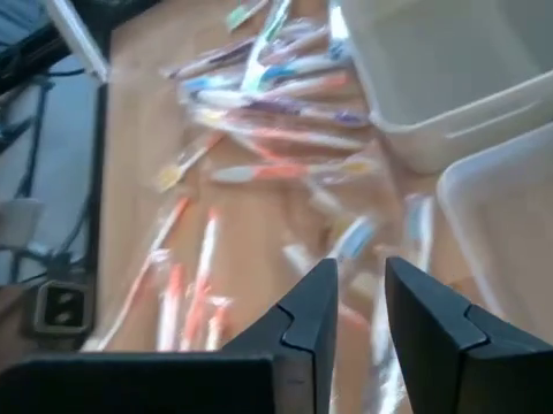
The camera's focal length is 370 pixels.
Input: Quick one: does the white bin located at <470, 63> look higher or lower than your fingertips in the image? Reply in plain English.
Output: The white bin located at <470, 63> is higher in the image.
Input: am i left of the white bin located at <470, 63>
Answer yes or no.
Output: Yes
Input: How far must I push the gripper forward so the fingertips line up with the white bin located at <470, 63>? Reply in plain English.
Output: The forward distance from the fingertips along the gripper's pointing direction to the white bin located at <470, 63> is 24 centimetres.
